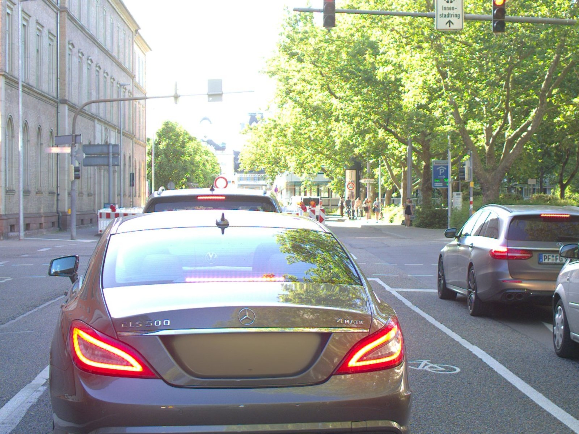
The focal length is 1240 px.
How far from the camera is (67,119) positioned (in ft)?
183

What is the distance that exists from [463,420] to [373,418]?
302 centimetres

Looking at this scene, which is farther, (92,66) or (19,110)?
(92,66)

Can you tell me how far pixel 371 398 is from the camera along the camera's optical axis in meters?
5.78

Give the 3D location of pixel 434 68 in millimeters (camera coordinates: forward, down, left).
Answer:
(53855, -6381, -6287)

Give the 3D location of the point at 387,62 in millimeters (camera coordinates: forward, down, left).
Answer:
(66601, -8256, -5274)

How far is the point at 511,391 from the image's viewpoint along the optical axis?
32.5 feet

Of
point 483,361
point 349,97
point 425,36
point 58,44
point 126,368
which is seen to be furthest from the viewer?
point 349,97

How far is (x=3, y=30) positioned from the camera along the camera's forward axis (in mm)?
44059

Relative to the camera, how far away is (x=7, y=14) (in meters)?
44.0

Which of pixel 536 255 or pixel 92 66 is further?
pixel 92 66

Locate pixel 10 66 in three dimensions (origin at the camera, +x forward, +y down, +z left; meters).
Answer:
(44.09, -5.35, 9.97)

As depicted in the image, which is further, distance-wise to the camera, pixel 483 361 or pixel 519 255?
pixel 519 255

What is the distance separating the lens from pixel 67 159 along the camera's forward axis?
184 ft

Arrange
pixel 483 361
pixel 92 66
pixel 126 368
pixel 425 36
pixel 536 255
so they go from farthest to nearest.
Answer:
pixel 92 66 > pixel 425 36 > pixel 536 255 > pixel 483 361 > pixel 126 368

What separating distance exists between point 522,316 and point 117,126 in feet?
188

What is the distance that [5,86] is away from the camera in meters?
44.1

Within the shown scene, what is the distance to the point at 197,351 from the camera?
5.65 meters

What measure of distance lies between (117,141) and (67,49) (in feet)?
54.3

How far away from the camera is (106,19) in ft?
220

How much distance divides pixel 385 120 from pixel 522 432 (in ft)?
201

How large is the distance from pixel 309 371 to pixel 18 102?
135ft

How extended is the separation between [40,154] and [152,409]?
4522 cm
